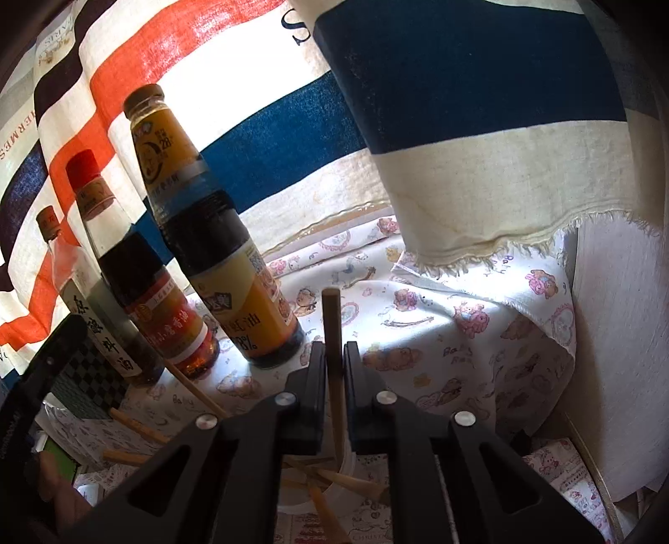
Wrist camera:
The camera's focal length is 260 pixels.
> How far off is the spot at pixel column 370, row 445 from whoever took this picture?
0.066 m
> What distance separates the spot at pixel column 406, row 332 from the spot at pixel column 188, row 85?
0.251 m
> When you look at this photo, can you tell me which of the two, the spot at pixel column 127, row 331 or the spot at pixel column 345, row 180, is positioned farther away from the camera that took it?
The spot at pixel column 127, row 331
> How far off is the spot at pixel column 406, row 332 from whoever took this picture?
0.184 m
> In the actual world, the spot at pixel column 345, row 180 is how far from the spot at pixel column 516, row 316?
0.174 m
> Which is more close to camera, the spot at pixel column 144, row 362 or the spot at pixel column 516, row 316?
The spot at pixel column 516, row 316
> Give the depth of the spot at pixel column 188, row 85 relative to the camera.
0.125 m
